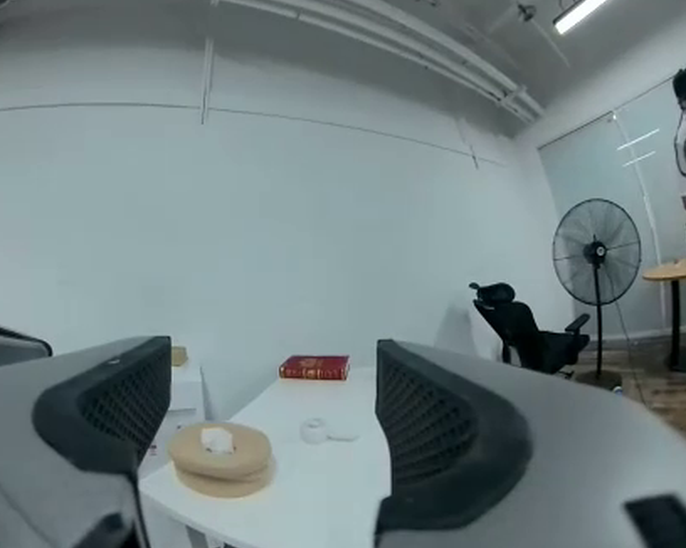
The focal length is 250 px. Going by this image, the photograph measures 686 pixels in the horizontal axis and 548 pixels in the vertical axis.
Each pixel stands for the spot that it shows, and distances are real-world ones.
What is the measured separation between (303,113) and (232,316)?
4.465ft

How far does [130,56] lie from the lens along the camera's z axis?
85.7cm

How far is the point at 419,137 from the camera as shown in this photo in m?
2.071

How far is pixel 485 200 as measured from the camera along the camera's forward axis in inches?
96.97

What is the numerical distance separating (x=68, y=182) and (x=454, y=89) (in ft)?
12.558

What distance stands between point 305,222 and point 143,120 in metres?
1.114

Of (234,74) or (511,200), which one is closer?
(234,74)

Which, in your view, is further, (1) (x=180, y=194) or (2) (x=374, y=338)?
(2) (x=374, y=338)

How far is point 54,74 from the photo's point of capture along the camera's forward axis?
58.8 centimetres

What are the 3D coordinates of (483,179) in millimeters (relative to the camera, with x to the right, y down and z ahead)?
(1513, -918, 2523)

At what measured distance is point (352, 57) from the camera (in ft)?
5.959

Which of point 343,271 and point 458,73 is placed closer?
point 343,271

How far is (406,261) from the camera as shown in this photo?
5.840ft

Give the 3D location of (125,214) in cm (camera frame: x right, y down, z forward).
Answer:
(-102.6, -24.8, 90.6)

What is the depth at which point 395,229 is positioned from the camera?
1.763 m

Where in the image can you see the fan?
[596, 251]

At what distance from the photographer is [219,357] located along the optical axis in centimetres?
112.5

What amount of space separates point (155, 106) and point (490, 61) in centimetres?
374.4
